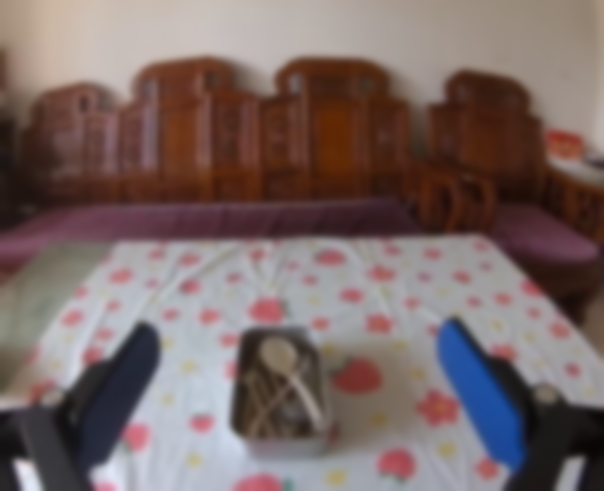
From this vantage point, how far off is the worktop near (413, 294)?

0.71 m

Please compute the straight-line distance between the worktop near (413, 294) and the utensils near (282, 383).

0.36 m

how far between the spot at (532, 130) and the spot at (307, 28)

1.27 m

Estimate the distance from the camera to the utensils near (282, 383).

0.49 m

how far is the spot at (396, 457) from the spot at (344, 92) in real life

1.43 m

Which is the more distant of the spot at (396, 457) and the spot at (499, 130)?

the spot at (499, 130)

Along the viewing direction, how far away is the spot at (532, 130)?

1.46 m

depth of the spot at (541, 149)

1.48 m

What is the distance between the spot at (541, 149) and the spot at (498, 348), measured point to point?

1.50 m

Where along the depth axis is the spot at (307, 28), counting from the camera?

1.35 m

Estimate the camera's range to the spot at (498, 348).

0.54 m

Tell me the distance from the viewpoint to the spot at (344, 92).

1.44 m

